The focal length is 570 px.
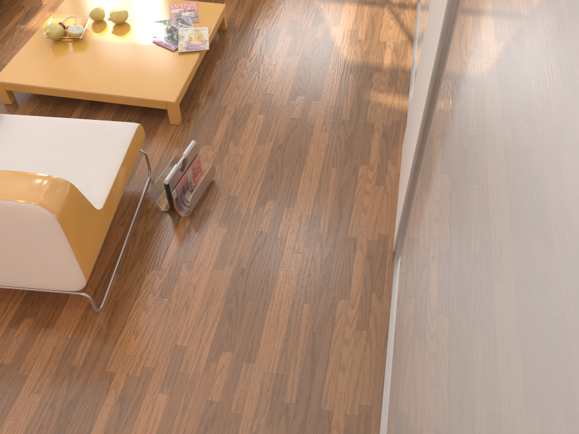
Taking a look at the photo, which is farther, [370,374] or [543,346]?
[370,374]

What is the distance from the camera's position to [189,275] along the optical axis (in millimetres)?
2382

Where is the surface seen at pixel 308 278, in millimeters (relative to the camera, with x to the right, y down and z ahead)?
(78, 256, 2368)

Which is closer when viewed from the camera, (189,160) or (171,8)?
(189,160)

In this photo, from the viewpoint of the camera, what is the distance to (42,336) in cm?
219

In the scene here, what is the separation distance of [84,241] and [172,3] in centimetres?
210

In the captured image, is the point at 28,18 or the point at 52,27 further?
the point at 28,18

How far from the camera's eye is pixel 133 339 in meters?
2.18

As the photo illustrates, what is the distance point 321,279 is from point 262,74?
1481 mm

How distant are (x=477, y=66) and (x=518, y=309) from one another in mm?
614

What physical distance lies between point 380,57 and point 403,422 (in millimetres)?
2529

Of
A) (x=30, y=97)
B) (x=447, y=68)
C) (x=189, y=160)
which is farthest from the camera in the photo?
(x=30, y=97)

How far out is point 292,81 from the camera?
10.8 ft

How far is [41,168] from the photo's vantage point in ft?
7.53

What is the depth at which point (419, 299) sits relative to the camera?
1.44m

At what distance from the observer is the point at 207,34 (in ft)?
10.9

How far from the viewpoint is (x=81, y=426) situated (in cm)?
196

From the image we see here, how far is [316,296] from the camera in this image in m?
2.31

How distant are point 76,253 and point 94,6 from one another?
2180 mm

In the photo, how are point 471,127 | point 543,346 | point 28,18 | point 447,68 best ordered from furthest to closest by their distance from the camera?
1. point 28,18
2. point 447,68
3. point 471,127
4. point 543,346

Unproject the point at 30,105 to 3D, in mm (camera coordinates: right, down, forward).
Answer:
(-1411, -605, 3141)

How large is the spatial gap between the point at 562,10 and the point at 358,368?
5.58 ft

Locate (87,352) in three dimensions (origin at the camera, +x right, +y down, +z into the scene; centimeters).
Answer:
(-76, 51, 214)
